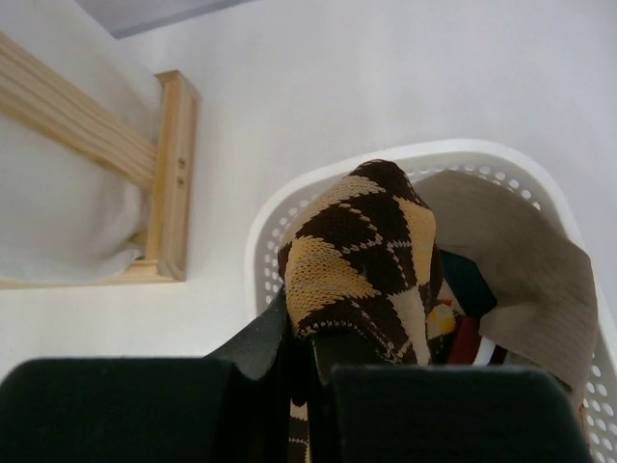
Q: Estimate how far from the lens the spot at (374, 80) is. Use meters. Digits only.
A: 0.418
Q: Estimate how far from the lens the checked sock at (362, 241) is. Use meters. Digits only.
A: 0.116
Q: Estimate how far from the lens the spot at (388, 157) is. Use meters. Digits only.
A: 0.296
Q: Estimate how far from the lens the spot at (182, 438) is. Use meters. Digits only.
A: 0.030
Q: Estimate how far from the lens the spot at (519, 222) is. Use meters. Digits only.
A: 0.266
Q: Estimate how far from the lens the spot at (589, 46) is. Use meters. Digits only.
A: 0.365
